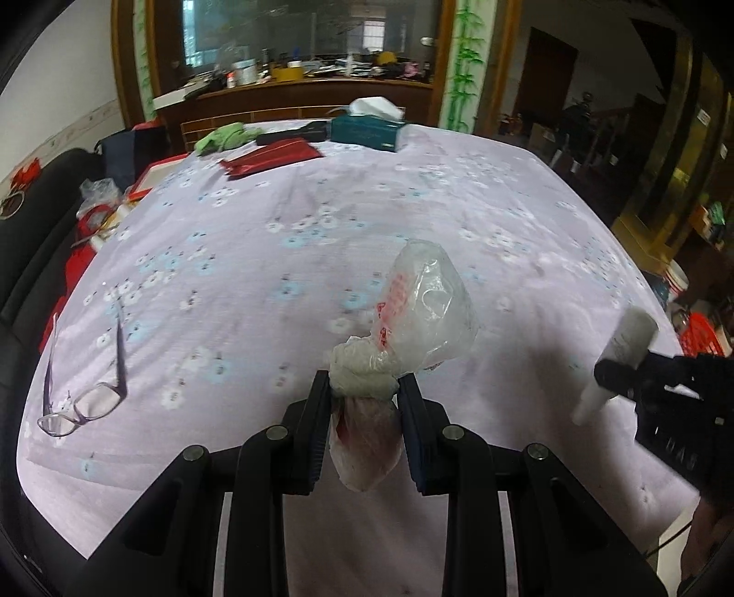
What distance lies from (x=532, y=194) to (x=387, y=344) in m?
0.501

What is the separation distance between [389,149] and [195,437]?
1.742ft

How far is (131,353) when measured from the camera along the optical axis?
19.5 cm

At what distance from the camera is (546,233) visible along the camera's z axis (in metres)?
0.351

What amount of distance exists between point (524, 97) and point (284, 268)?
16.712ft

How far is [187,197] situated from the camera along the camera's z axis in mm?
360

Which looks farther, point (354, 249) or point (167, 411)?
point (354, 249)

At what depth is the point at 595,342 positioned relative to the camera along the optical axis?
22.9cm

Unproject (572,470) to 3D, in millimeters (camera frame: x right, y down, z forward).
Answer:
(165, 131, 150)

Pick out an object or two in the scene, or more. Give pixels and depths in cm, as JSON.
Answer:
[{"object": "tabletop", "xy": [321, 206], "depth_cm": 34.0}, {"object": "crumpled plastic bag", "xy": [413, 316], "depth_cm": 10.3}]

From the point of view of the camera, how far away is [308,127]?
0.510 meters

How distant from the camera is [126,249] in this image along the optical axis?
0.938ft

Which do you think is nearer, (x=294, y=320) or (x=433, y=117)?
(x=294, y=320)

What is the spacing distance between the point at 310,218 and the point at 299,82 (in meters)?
0.872

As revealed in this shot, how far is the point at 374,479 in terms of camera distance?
0.095 meters

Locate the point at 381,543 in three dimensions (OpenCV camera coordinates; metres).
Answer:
(0.010, 0.146, 0.128)

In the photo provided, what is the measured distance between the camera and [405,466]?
6.44 inches

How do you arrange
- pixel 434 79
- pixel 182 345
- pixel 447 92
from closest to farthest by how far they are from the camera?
pixel 182 345 → pixel 434 79 → pixel 447 92
